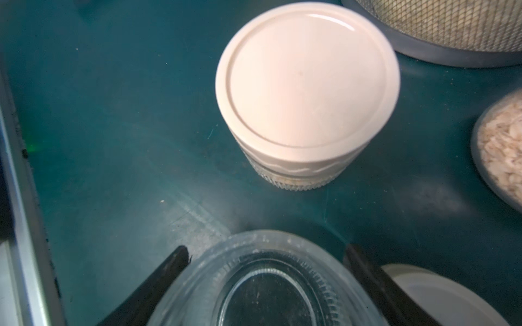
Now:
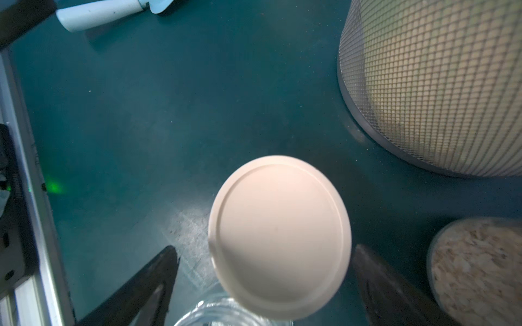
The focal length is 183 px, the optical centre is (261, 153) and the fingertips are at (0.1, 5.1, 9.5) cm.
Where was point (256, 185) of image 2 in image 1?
[270, 37]
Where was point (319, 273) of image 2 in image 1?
[361, 115]
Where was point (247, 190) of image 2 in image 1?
[259, 44]
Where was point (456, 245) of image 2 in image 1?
[507, 116]
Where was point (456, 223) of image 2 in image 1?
[500, 98]
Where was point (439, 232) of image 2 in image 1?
[481, 116]
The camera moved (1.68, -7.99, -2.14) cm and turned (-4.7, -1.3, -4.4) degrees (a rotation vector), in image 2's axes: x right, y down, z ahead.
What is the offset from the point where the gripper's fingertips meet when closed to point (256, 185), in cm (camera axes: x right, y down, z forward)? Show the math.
Same point in image 1: (270, 37)
Lens distortion: small
With the camera's turn undone = (270, 37) rotated by (4.7, 1.3, 4.4) degrees = (285, 16)
Shift in y = 16 - 185 = -169 px
Pixels from centre = 16 - 153 = -137 px
Depth = (focal length * move down - pixels from centre * move ahead) / shift = (183 * (-7.99) - (-137) * (-2.14)) / (-169) = (-1462.17 - 293.18) / (-169) = -1755.35 / (-169) = 10.4 cm
Right of the camera = (x - centre x) * depth / focal length = (256 - 261) * 10.4 / 183 = -0.3 cm
Down from the camera = (y - centre y) * depth / focal length = (185 - 153) * 10.4 / 183 = 1.8 cm
Offset = (right, down, depth) - fingertips = (-0.3, 1.8, 10.4) - (0.1, 5.1, 9.5) = (-0.4, -3.3, 0.9) cm
If I closed now, would that point be between the fingertips? no
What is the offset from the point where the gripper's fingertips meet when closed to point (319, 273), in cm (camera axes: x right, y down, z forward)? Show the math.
Same point in image 1: (361, 115)
Lens distortion: small
With the camera's turn undone = (361, 115) rotated by (4.7, 1.3, 4.4) degrees = (372, 107)
Shift in y = 107 - 273 = -166 px
Pixels from centre = 107 - 153 = -46 px
Depth = (focal length * move down - pixels from centre * move ahead) / shift = (183 * (-7.99) - (-46) * (-2.14)) / (-166) = (-1462.17 - 98.44) / (-166) = -1560.61 / (-166) = 9.4 cm
Right of the camera: about 3.0 cm
Down from the camera: about 5.8 cm
Offset = (right, down, depth) - fingertips = (3.0, 5.8, 9.4) - (0.1, 5.1, 9.5) = (2.9, 0.7, -0.1) cm
If I closed now, would that point be between the fingertips? maybe
